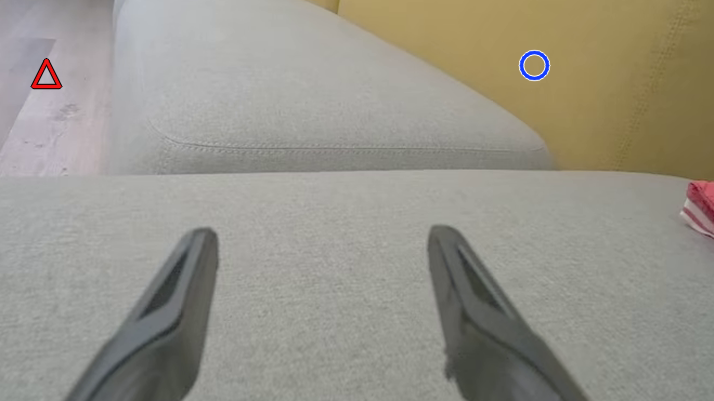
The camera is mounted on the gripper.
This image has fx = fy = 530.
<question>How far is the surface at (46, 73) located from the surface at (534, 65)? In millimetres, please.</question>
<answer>1490</answer>
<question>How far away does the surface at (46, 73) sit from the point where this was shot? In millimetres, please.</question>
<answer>1606</answer>
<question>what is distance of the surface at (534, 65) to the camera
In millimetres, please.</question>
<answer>827</answer>
